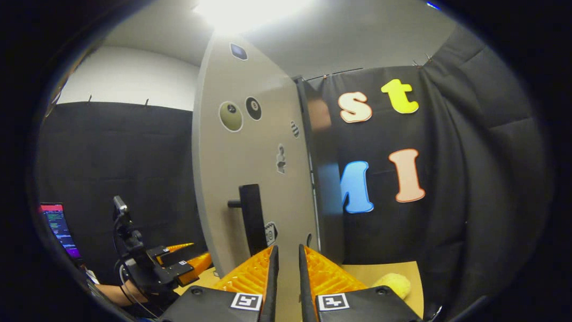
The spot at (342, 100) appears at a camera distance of 93 cm.
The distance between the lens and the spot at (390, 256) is 63 cm.
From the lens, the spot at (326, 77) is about 102 cm away.
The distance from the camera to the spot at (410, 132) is 71 cm.
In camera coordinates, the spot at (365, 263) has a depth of 67 cm.
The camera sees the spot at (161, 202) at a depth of 63 cm.
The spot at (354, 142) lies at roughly 84 cm from the camera.
